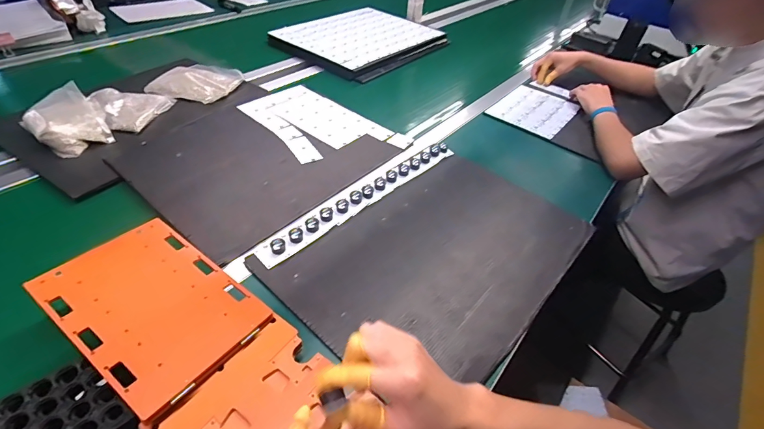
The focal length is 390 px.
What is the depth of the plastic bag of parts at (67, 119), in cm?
74.5
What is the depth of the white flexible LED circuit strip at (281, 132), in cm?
83.5
